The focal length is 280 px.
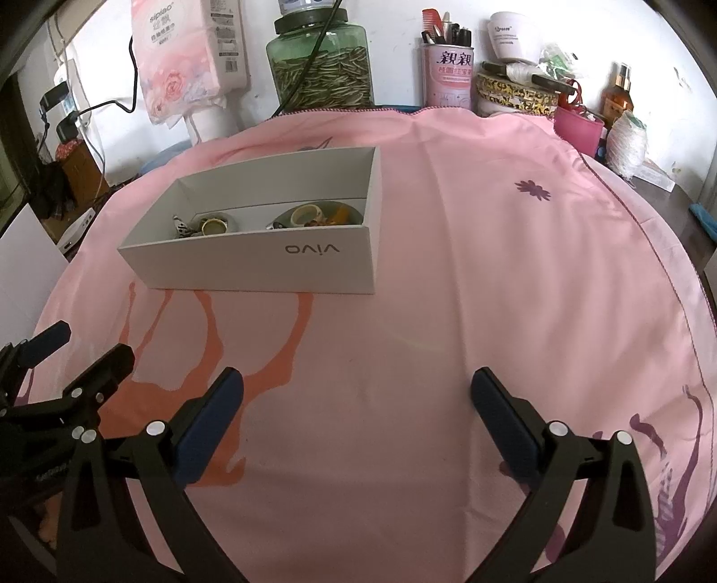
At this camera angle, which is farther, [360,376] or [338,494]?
[360,376]

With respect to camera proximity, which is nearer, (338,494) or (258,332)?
(338,494)

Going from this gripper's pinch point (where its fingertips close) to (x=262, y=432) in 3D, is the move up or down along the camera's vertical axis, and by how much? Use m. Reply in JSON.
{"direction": "down", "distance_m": 0.028}

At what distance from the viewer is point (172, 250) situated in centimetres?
13.9

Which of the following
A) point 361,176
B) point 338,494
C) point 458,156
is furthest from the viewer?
point 458,156

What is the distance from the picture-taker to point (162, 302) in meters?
0.169

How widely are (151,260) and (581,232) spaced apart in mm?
321

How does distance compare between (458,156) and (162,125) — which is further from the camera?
(162,125)

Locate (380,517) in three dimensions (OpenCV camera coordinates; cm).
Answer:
(1.0, 9.0, 8.3)

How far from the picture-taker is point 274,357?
13.5 centimetres

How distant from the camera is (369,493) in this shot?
0.090 metres

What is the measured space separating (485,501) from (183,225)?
0.256m

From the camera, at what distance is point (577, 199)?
7.32 inches

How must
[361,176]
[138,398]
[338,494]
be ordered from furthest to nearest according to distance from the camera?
[361,176]
[138,398]
[338,494]

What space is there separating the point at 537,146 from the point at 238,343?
13.34 inches

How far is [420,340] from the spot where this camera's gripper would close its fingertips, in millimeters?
33

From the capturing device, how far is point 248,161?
0.614 feet

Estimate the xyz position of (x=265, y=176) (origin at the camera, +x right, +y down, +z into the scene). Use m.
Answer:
(-0.072, -0.093, 0.198)

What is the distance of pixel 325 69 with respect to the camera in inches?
8.71

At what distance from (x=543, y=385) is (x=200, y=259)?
19.7cm

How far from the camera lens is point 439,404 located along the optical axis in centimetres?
11.0

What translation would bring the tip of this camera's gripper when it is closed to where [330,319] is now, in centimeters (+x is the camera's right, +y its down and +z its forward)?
(-1.5, -2.3, 1.5)

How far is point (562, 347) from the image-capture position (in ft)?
0.370

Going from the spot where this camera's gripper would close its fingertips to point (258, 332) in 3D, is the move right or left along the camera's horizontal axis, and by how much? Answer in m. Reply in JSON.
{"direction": "left", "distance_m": 0.055}

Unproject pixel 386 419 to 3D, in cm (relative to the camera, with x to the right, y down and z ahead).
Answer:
(1.3, 5.4, 10.9)

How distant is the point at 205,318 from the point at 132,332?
7.3 centimetres

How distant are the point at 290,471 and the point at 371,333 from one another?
77 millimetres
